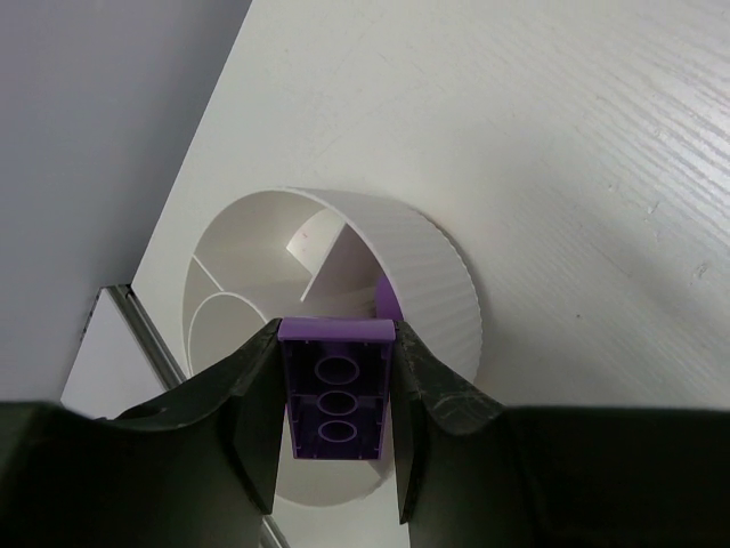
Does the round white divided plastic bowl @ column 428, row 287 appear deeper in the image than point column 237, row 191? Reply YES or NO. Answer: NO.
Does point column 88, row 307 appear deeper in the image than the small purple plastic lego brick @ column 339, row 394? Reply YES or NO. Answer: YES.
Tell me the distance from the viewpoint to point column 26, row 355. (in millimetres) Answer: About 517 millimetres.
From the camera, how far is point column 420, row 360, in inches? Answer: About 4.1 inches.
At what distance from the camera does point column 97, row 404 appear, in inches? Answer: About 20.9 inches.
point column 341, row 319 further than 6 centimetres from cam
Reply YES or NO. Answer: YES.
